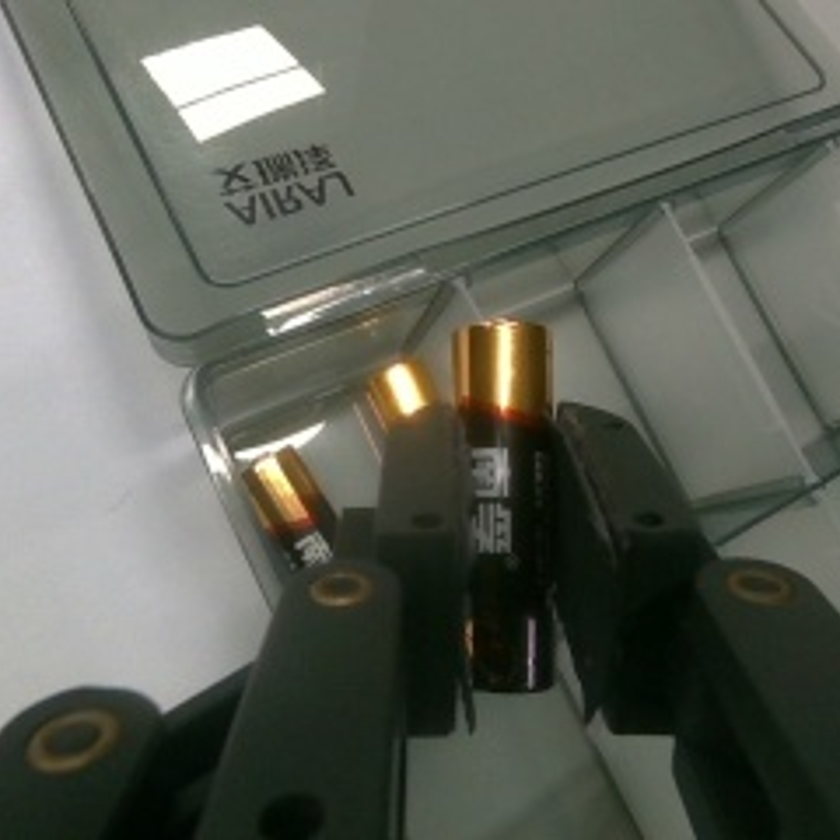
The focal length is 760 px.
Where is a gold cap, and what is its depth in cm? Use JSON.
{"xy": [498, 348], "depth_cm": 9.4}
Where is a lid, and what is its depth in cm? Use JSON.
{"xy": [302, 138], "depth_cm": 17.2}
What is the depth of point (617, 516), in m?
0.08
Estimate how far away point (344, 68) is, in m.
0.18
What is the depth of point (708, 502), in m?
0.17
